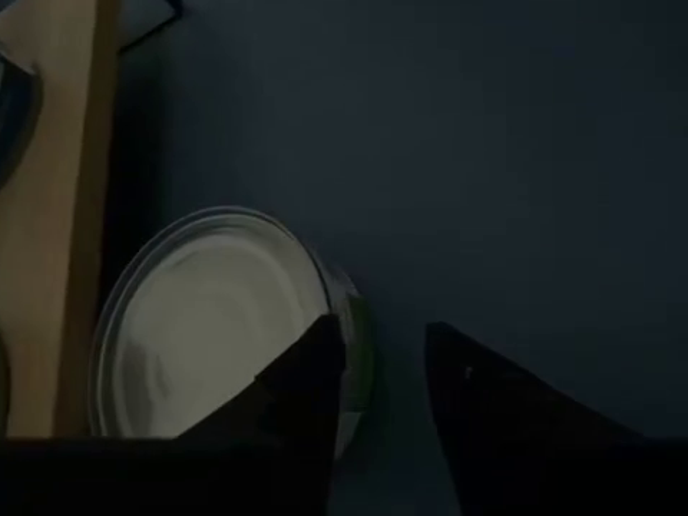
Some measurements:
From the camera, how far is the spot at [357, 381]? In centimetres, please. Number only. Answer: 12.2
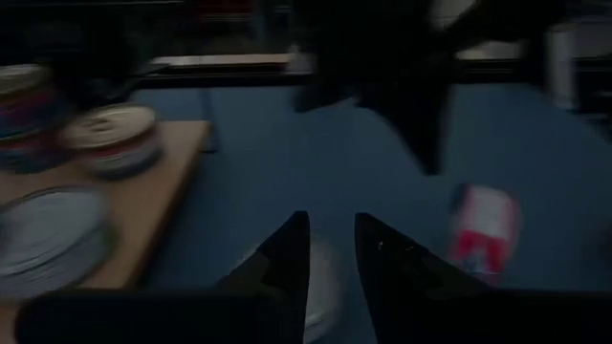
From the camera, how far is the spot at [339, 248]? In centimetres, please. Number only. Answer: 28.3
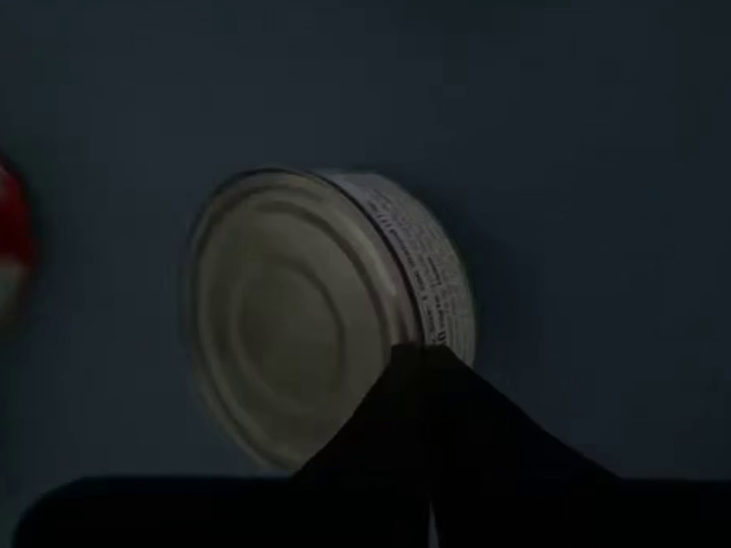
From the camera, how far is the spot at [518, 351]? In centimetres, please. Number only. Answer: 15.6
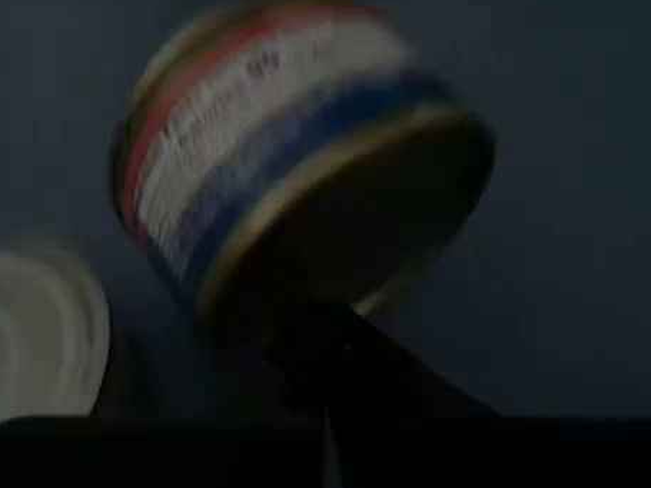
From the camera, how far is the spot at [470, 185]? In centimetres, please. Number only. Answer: 11.7
